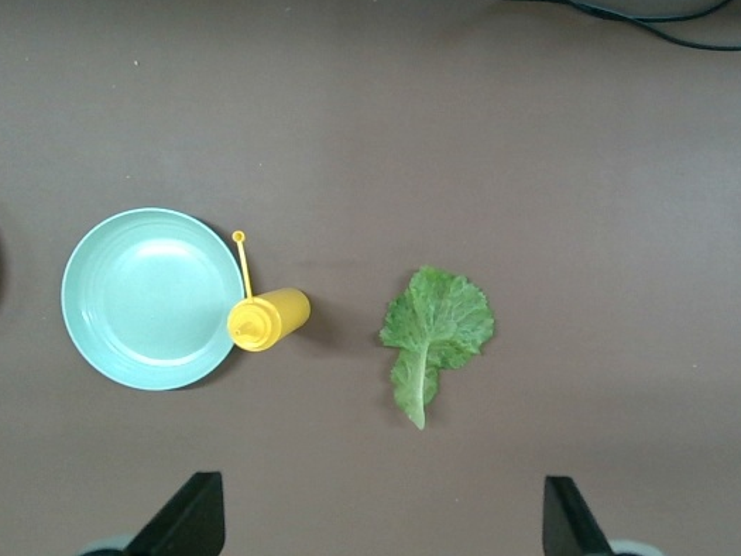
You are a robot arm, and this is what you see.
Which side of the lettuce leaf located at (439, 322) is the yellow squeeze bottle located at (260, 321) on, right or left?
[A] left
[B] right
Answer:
A
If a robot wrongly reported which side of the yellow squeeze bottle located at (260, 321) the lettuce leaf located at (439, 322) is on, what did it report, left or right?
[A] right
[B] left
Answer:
B
